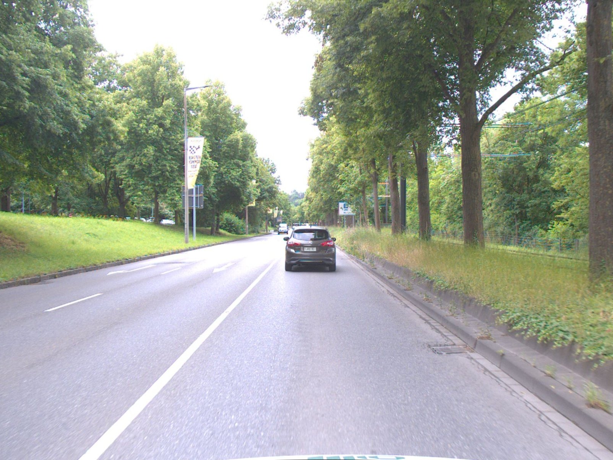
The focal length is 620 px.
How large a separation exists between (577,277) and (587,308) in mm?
1637

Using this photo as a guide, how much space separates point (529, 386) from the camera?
6.02 m

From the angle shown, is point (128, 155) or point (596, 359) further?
point (128, 155)

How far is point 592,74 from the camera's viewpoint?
33.0ft

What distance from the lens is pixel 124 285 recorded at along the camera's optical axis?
16615mm

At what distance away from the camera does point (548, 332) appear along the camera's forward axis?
6702mm

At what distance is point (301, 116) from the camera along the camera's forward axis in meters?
25.6

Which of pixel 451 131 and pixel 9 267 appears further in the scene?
pixel 9 267

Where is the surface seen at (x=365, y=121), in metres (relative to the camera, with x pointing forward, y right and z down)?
(27.64, 2.64, -4.62)

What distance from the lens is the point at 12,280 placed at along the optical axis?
17.1 meters

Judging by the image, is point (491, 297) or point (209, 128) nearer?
point (491, 297)

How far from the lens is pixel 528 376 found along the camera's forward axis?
19.9 feet

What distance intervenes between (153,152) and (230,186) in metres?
17.1

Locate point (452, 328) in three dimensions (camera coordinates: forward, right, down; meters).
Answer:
(9.36, 2.21, 1.42)

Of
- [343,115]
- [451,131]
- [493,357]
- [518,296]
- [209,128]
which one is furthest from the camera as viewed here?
[209,128]

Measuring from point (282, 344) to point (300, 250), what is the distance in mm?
12306

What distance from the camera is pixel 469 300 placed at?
1000 centimetres

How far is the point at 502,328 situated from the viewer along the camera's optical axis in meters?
8.28

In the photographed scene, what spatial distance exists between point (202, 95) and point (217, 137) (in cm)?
515

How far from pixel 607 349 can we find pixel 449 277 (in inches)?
252

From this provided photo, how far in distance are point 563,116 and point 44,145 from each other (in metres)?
29.3

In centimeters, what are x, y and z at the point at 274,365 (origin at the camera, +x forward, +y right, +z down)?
(694, -36, 144)

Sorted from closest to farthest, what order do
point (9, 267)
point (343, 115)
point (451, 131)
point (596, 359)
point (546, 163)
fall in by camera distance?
point (596, 359) < point (451, 131) < point (9, 267) < point (343, 115) < point (546, 163)
